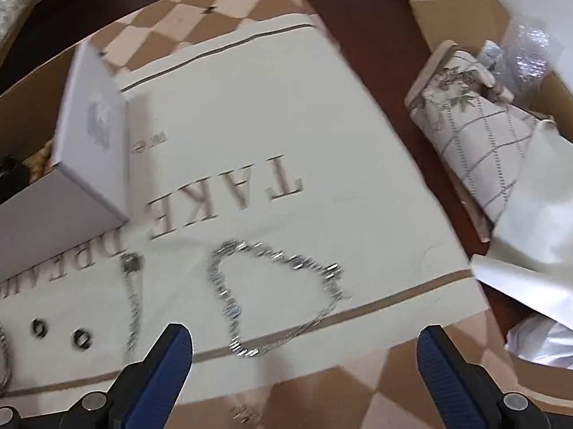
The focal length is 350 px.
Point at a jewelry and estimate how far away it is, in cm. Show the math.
Position in the image: (329, 274)
Endpoints: (224, 303), (341, 269)
Apparent size = √((341 - 224)² + (303 - 269)²) = 122 px
Physical size ≈ 6.4 cm
Depth = focal length · physical size / apparent size = 350 · 6.4 / 122 = 18.4 cm
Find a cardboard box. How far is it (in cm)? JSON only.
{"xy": [469, 22], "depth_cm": 54.1}
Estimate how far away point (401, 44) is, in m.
0.847
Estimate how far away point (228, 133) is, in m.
0.219
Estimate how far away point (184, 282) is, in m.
0.186
